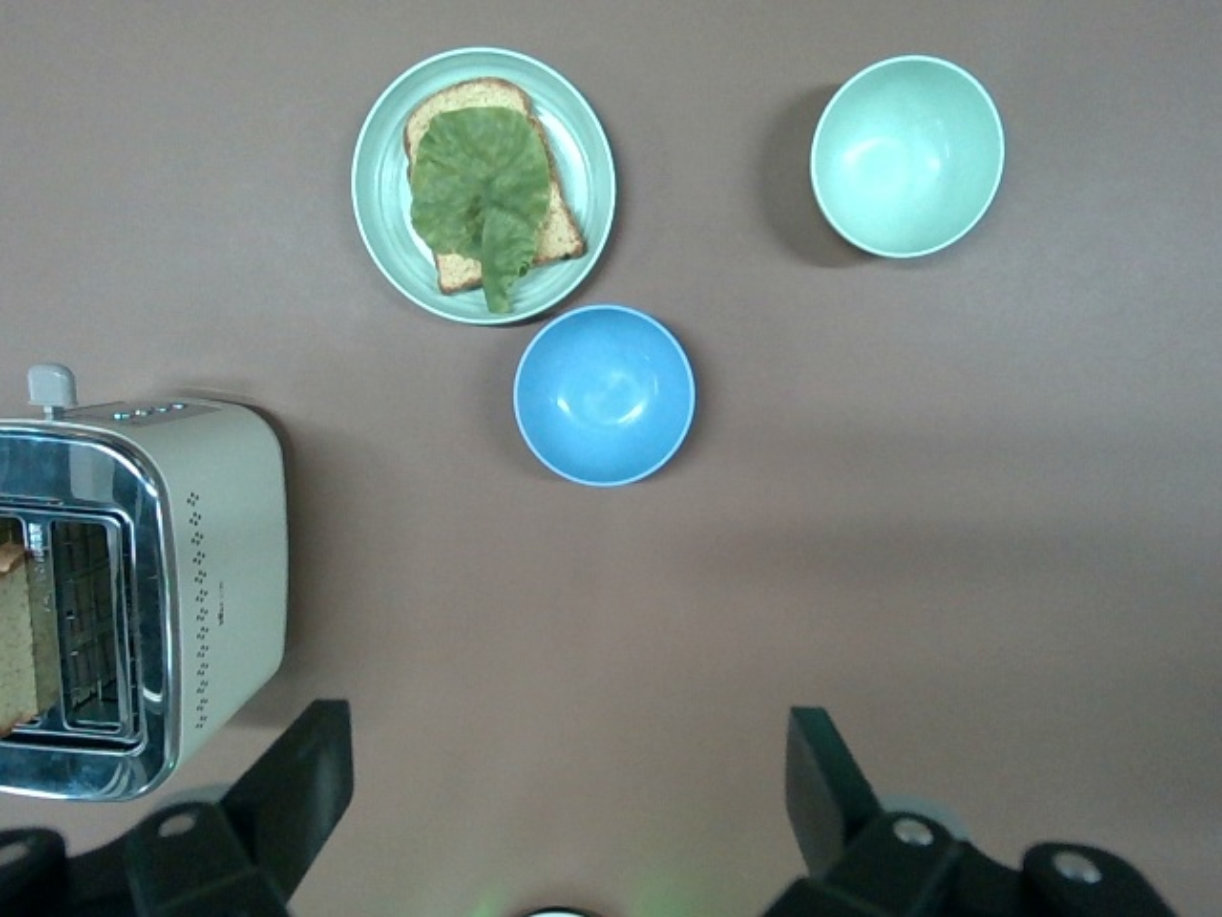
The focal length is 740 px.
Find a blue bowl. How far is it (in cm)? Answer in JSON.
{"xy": [907, 155], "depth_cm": 55.7}
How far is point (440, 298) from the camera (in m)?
0.580
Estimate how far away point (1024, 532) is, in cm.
61.7
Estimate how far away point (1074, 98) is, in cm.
55.5
